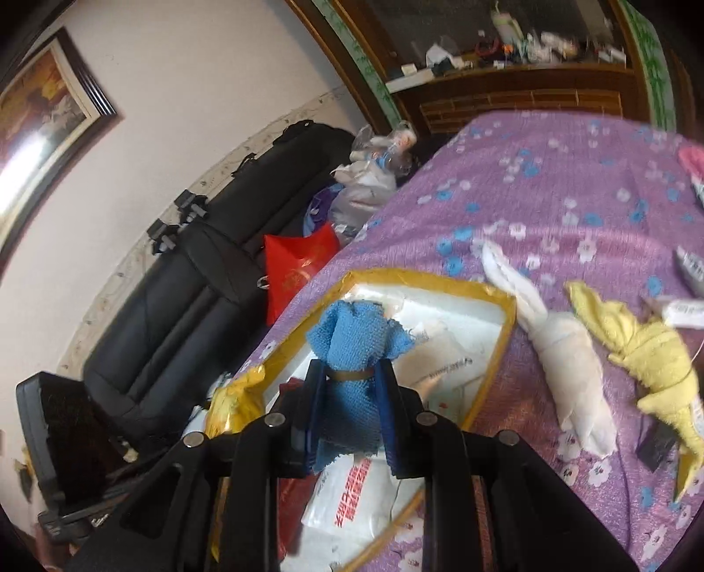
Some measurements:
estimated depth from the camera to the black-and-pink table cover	No black-and-pink table cover visible.
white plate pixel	Not in the image.
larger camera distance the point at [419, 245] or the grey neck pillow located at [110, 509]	Grey neck pillow not found.
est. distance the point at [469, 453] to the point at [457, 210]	32.1 centimetres.
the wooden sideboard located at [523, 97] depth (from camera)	66.6 centimetres.
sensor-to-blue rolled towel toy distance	11.1 centimetres.
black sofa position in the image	[185, 291]
